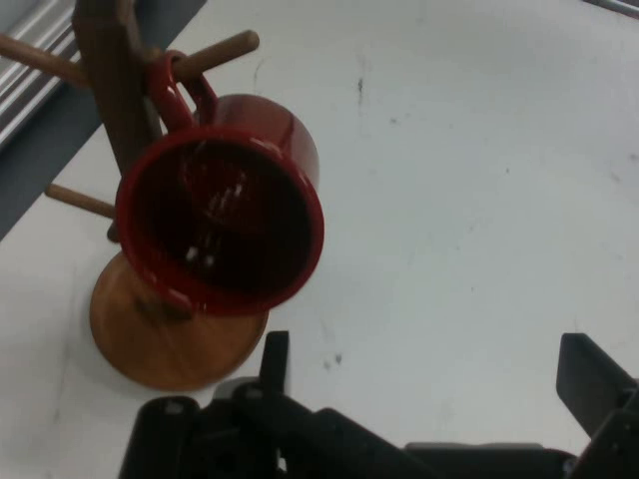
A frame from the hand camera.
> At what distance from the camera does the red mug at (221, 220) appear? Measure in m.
0.363 m
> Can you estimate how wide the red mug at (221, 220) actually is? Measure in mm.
90 mm
